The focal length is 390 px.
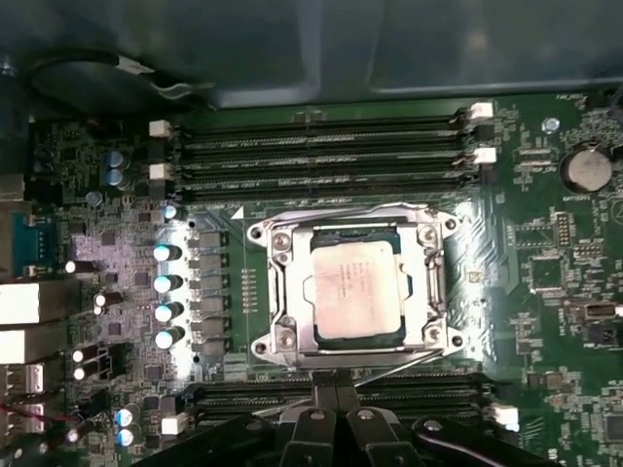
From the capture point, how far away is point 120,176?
0.18 m

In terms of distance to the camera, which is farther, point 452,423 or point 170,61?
point 170,61

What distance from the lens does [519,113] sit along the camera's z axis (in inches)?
7.42

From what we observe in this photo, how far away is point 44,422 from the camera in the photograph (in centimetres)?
17.4

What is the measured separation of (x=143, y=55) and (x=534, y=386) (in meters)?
0.23

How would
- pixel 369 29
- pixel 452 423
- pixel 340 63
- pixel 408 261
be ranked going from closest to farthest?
pixel 452 423
pixel 369 29
pixel 340 63
pixel 408 261

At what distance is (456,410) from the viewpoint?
180 mm

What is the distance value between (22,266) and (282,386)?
0.14 m

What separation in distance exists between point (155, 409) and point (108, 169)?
0.394 feet

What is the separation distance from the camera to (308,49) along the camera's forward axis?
0.15 m

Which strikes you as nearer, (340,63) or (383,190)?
(340,63)

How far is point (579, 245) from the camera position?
185 mm

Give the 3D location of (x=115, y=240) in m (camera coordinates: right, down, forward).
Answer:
(-0.097, 0.002, 0.192)

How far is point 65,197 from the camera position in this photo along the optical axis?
193mm

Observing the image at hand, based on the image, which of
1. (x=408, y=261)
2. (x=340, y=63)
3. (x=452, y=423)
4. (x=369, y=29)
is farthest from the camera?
(x=408, y=261)

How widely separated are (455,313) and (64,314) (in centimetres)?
18.6

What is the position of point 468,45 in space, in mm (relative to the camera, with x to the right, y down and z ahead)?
(61, -74, 147)

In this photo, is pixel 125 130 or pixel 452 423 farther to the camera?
pixel 125 130

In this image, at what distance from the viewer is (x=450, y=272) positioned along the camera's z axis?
0.19m

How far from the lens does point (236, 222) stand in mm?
190

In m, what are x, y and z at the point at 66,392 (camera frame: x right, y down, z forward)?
(-0.119, 0.076, 0.188)

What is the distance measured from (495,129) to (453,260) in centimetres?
6.8

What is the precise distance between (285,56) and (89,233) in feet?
0.42
